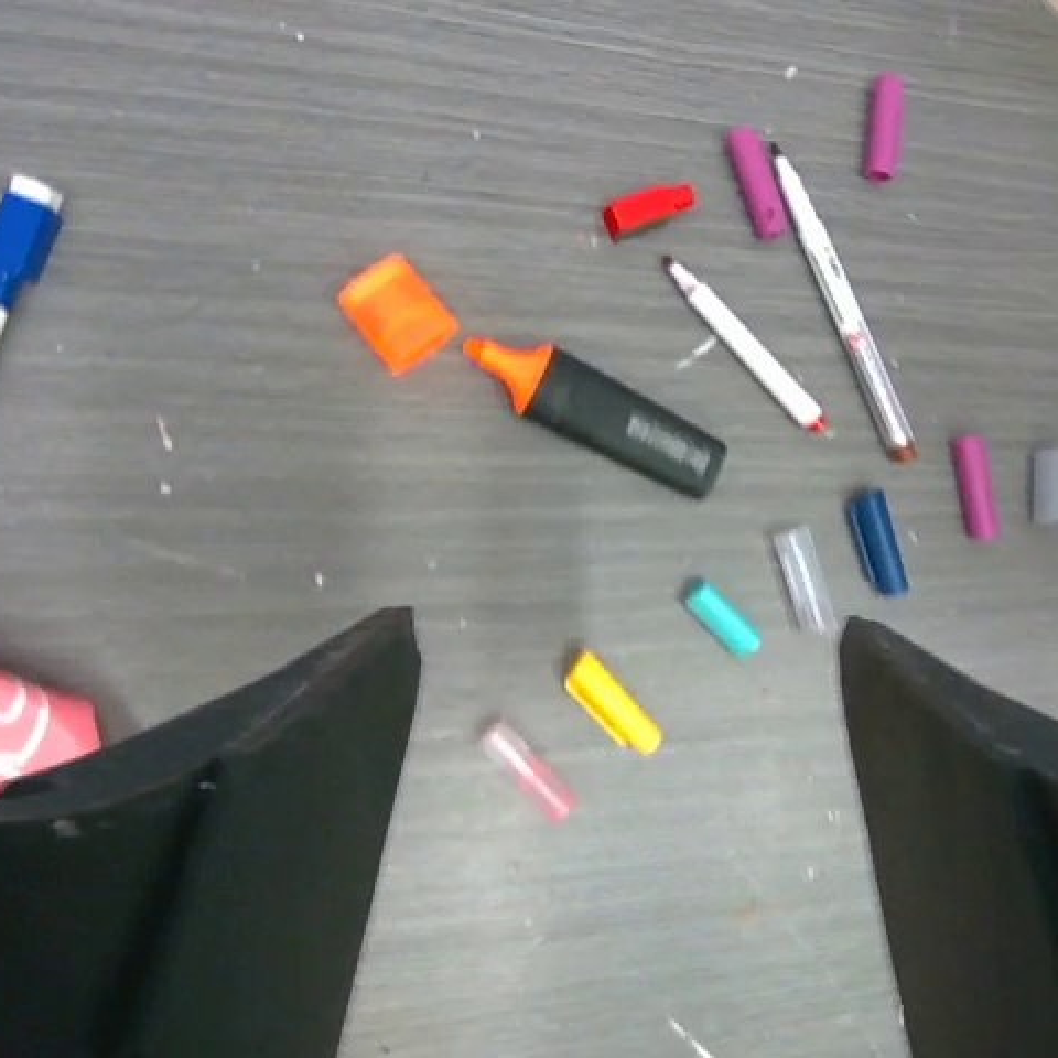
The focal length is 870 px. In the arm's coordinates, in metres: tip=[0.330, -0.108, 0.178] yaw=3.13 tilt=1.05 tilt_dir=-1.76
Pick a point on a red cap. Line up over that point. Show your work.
Red cap: pixel (651, 208)
Where the gripper would land: (499, 641)
Gap right in the image ≈ 0.047 m
Gap up in the image ≈ 0.156 m
Image right, in the arm's axes = (cos(yaw), sin(yaw)) = (cos(3.13), sin(3.13)) = (-1.000, 0.012)
Image up, in the arm's axes = (-sin(yaw), cos(yaw)) = (-0.012, -1.000)
Move = gap right × image right + gap up × image up = 0.047 × (-1.000, 0.012) + 0.156 × (-0.012, -1.000) = (-0.049, -0.155) m
Target = tip + move = (0.330, -0.108) + (-0.049, -0.155) = (0.281, -0.263) m
Length of the move = √((-0.049)² + (-0.155)²) = 0.163 m
Lined up to begin with (within 0.02 m)? 0.163 ≥ 0.02, so no
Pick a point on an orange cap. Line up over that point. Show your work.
Orange cap: pixel (391, 307)
Where the gripper would land: (499, 641)
Gap right in the image ≈ -0.041 m
Gap up in the image ≈ 0.109 m
Image right, in the arm's axes = (cos(yaw), sin(yaw)) = (cos(3.13), sin(3.13)) = (-1.000, 0.012)
Image up, in the arm's axes = (-sin(yaw), cos(yaw)) = (-0.012, -1.000)
Move = gap right × image right + gap up × image up = -0.041 × (-1.000, 0.012) + 0.109 × (-0.012, -1.000) = (0.040, -0.109) m
Target = tip + move = (0.330, -0.108) + (0.040, -0.109) = (0.370, -0.217) m
Length of the move = √(0.040² + (-0.109)²) = 0.116 m
Lined up to begin with (within 0.02 m)? 0.116 ≥ 0.02, so no
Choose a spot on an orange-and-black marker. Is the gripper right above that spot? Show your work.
Orange-and-black marker: pixel (558, 391)
Where the gripper would land: (499, 641)
Gap right in the image ≈ 0.015 m
Gap up in the image ≈ 0.084 m
Image right, in the arm's axes = (cos(yaw), sin(yaw)) = (cos(3.13), sin(3.13)) = (-1.000, 0.012)
Image up, in the arm's axes = (-sin(yaw), cos(yaw)) = (-0.012, -1.000)
Move = gap right × image right + gap up × image up = 0.015 × (-1.000, 0.012) + 0.084 × (-0.012, -1.000) = (-0.016, -0.084) m
Target = tip + move = (0.330, -0.108) + (-0.016, -0.084) = (0.314, -0.192) m
Length of the move = √((-0.016)² + (-0.084)²) = 0.086 m
Lined up (within 0.02 m)? 0.086 ≥ 0.02, so no
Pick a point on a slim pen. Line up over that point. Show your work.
Slim pen: pixel (843, 307)
Where the gripper would land: (499, 641)
Gap right in the image ≈ 0.128 m
Gap up in the image ≈ 0.129 m
Image right, in the arm's axes = (cos(yaw), sin(yaw)) = (cos(3.13), sin(3.13)) = (-1.000, 0.012)
Image up, in the arm's axes = (-sin(yaw), cos(yaw)) = (-0.012, -1.000)
Move = gap right × image right + gap up × image up = 0.128 × (-1.000, 0.012) + 0.129 × (-0.012, -1.000) = (-0.130, -0.127) m
Target = tip + move = (0.330, -0.108) + (-0.130, -0.127) = (0.200, -0.235) m
Length of the move = √((-0.130)² + (-0.127)²) = 0.182 m
Lined up to begin with (within 0.02 m)? 0.182 ≥ 0.02, so no
